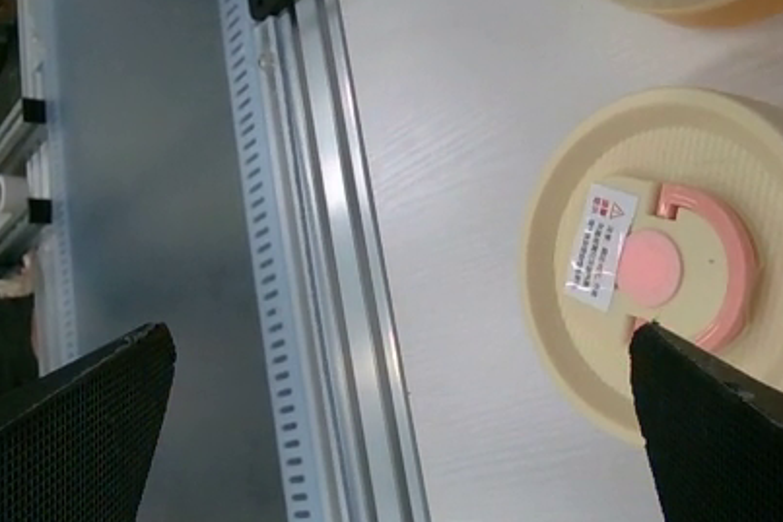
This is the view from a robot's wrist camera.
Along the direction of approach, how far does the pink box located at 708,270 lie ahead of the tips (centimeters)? Around 5.6cm forward.
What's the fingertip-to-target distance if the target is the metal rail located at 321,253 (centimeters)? 33.4cm in a straight line.
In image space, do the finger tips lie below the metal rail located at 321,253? Yes.
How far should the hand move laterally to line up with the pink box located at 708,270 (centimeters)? Just about 9.0cm right.
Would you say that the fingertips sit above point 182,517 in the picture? Yes.
